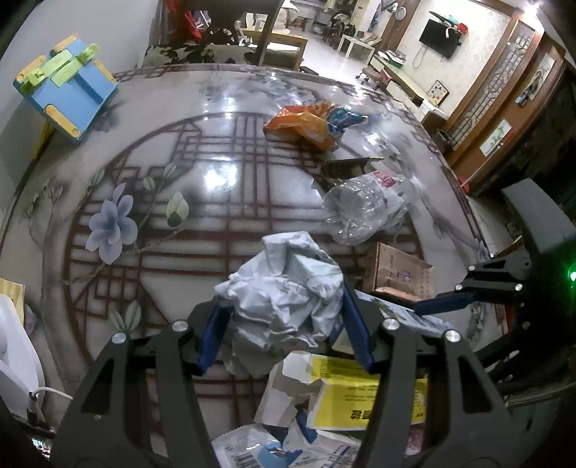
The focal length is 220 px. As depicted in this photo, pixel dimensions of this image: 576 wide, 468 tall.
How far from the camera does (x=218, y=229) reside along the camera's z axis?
0.690ft

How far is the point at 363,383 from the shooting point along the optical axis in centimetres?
12.3

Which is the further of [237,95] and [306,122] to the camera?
[237,95]

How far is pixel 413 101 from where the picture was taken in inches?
83.80

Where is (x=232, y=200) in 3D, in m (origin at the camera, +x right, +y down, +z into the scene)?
(-0.058, -0.027, 0.230)

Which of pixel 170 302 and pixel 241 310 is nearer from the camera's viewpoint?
pixel 241 310

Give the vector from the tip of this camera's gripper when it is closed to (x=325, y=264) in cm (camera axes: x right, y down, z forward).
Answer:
(2.0, -1.6, -2.2)

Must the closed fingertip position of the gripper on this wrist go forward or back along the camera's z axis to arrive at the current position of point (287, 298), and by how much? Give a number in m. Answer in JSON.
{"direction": "back", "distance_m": 0.040}

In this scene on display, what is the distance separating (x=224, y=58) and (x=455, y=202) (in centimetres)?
69.0

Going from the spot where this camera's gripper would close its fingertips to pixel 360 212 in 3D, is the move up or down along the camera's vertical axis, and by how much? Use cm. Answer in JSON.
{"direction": "up", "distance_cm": 4.7}

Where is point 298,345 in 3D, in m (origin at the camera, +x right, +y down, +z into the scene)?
(0.005, 0.051, 0.086)

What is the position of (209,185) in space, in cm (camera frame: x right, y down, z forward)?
(-8.6, -4.5, 23.3)

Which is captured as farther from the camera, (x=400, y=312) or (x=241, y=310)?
(x=400, y=312)

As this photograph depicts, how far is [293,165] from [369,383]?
0.250 metres

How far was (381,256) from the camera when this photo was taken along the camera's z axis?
0.684ft

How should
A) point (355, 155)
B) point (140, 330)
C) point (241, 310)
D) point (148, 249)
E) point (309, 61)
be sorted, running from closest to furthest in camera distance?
point (241, 310) → point (140, 330) → point (148, 249) → point (355, 155) → point (309, 61)

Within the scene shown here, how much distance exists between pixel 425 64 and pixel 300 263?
3.710 m

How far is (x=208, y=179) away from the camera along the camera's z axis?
0.776ft

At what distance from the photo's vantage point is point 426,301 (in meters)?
0.168

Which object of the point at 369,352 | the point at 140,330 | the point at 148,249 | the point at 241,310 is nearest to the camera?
the point at 369,352

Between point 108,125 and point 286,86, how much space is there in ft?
1.146

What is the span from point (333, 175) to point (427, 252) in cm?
16.9

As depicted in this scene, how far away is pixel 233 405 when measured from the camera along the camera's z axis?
13.3cm

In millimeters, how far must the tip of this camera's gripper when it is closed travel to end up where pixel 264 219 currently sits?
108

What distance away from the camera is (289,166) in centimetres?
27.3

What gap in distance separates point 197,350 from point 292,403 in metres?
0.136

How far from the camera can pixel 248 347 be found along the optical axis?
0.296 ft
